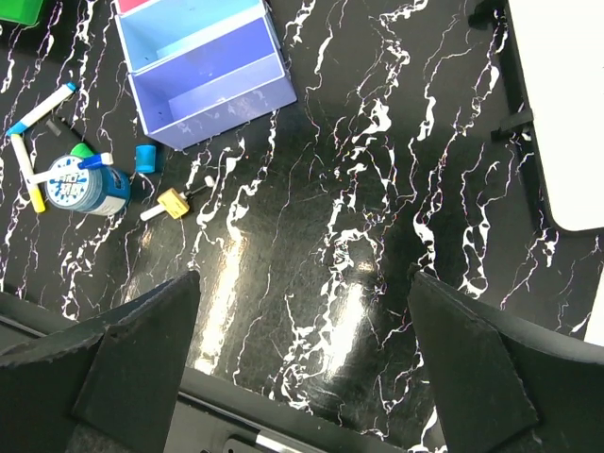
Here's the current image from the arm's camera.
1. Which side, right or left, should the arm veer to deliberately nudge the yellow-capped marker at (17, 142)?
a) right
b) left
b
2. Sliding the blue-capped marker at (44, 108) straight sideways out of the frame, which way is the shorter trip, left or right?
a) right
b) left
b
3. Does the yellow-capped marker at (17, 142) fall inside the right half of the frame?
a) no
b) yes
a
